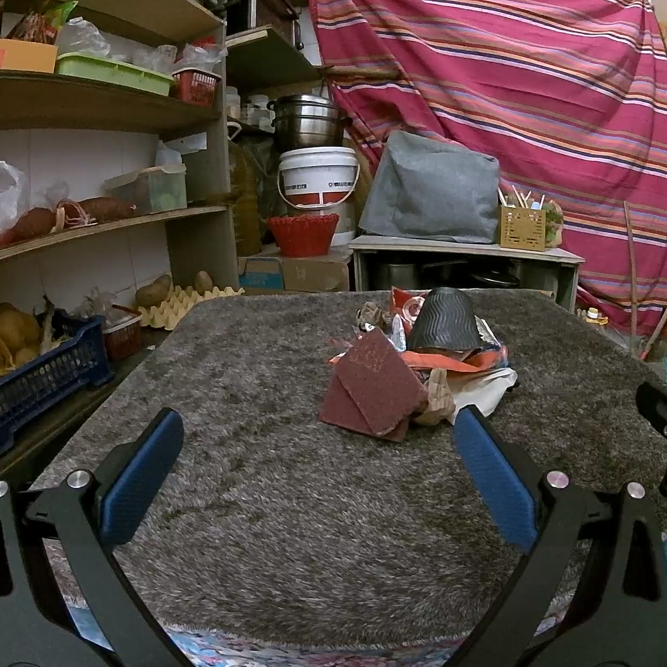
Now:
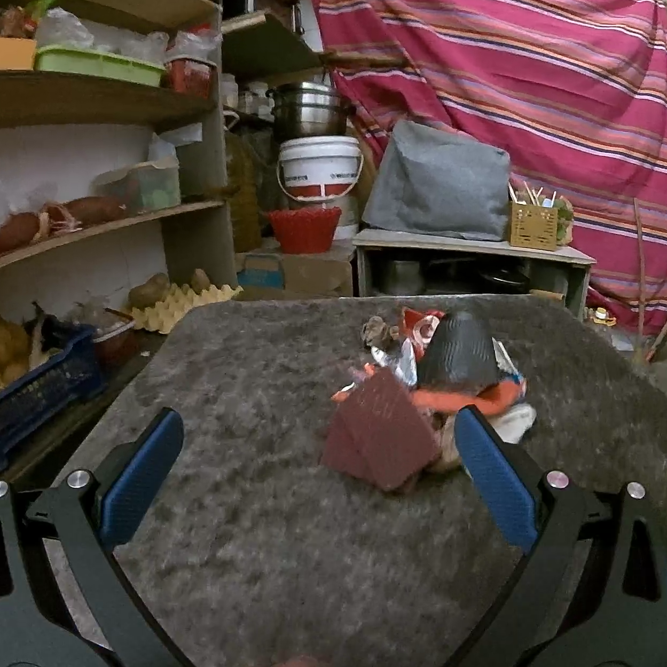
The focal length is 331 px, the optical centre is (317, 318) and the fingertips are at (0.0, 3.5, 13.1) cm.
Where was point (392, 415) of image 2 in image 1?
[381, 367]
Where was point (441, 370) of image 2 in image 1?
[427, 338]
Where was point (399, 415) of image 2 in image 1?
[388, 367]
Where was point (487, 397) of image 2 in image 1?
[471, 362]
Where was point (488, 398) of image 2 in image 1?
[473, 363]
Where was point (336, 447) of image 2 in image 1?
[332, 403]
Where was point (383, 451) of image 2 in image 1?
[375, 401]
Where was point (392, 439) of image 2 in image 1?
[382, 390]
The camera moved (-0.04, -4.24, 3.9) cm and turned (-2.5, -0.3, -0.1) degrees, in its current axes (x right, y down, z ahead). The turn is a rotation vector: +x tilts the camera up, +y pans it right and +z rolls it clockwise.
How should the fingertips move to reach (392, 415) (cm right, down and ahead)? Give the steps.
Same point in image 1: (381, 367)
Lens distortion: small
Without the rotation = (381, 367) rotated by (2.5, 0.3, 0.1) degrees = (382, 352)
Parallax in y = 352 - 415 = -63 px
Pixels from centre = 352 - 318 = 34 px
Depth = (focal length · move down - pixels from centre · move ahead) / parallax = (331 · (-4.24) - 34 · 3.9) / (-63) = (-1403.44 - 132.6) / (-63) = -1536.04 / (-63) = 24.4 cm
Right of the camera ≈ 5.8 cm
Down from the camera ≈ 7.4 cm
Offset = (right, down, depth) - fingertips = (5.8, 7.4, 24.4) - (0.0, 3.5, 13.1) = (5.8, 3.9, 11.3) cm
Between the fingers? no
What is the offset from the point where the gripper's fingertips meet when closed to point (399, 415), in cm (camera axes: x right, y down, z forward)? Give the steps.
Same point in image 1: (388, 367)
Lens distortion: small
Without the rotation = (388, 367) rotated by (2.5, 0.3, 0.1) degrees = (389, 352)
Parallax in y = 352 - 415 = -63 px
Pixels from centre = 352 - 318 = 34 px
Depth = (focal length · move down - pixels from centre · move ahead) / parallax = (331 · (-4.24) - 34 · 3.9) / (-63) = (-1403.44 - 132.6) / (-63) = -1536.04 / (-63) = 24.4 cm
Right of the camera ≈ 6.4 cm
Down from the camera ≈ 7.5 cm
Offset = (right, down, depth) - fingertips = (6.4, 7.5, 24.4) - (0.0, 3.5, 13.1) = (6.4, 4.0, 11.3) cm
Between the fingers? no
